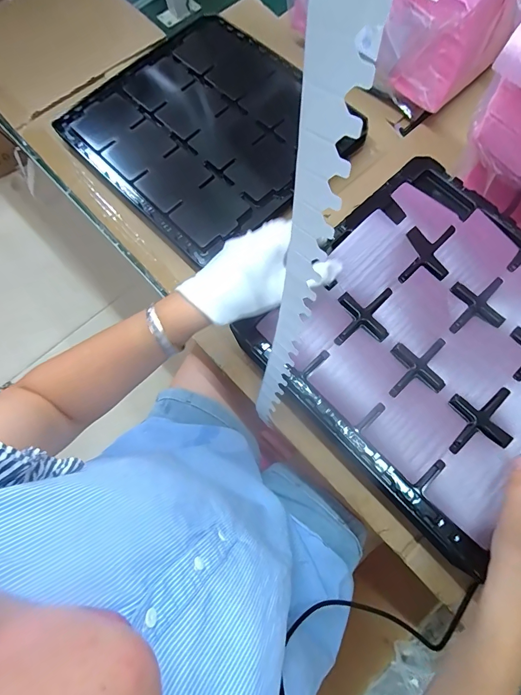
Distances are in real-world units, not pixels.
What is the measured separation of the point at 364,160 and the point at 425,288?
0.887ft

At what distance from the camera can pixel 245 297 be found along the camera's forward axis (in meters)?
0.35

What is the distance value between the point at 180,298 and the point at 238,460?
0.937 ft

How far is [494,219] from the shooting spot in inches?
16.53

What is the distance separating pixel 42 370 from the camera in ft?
1.31

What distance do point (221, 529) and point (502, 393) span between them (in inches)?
12.69

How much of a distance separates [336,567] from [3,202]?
5.878 feet

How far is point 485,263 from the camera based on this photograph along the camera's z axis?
40.8 cm

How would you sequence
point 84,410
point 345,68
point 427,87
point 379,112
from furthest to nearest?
point 379,112 > point 427,87 > point 84,410 > point 345,68

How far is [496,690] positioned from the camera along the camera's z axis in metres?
0.25

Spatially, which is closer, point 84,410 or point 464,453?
point 464,453

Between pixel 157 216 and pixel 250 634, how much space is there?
1.676 ft

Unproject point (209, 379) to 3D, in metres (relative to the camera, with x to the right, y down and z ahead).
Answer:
(-0.087, 0.059, 0.656)

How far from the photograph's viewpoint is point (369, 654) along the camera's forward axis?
0.59 metres

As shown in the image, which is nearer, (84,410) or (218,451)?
(84,410)

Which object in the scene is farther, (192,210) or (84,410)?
(192,210)

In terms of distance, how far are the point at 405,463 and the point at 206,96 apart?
61.3 cm

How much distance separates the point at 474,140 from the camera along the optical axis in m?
0.43

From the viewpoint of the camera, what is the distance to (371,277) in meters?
0.41

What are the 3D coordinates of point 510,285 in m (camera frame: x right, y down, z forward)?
(0.291, -0.071, 0.400)

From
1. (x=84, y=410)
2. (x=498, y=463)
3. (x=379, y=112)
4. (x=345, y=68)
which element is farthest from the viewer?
(x=379, y=112)

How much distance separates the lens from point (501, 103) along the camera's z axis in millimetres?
377

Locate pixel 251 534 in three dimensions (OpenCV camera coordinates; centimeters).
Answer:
(-0.8, 20.5, 39.5)
